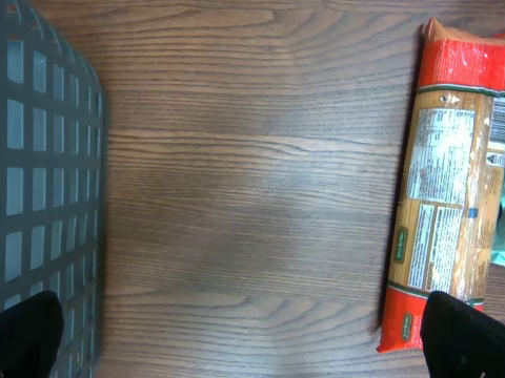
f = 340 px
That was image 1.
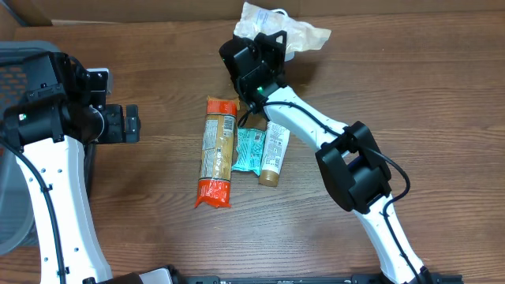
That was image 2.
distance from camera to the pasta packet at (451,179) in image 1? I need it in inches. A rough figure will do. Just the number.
12
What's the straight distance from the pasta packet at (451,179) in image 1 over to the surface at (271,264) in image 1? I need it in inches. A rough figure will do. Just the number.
7
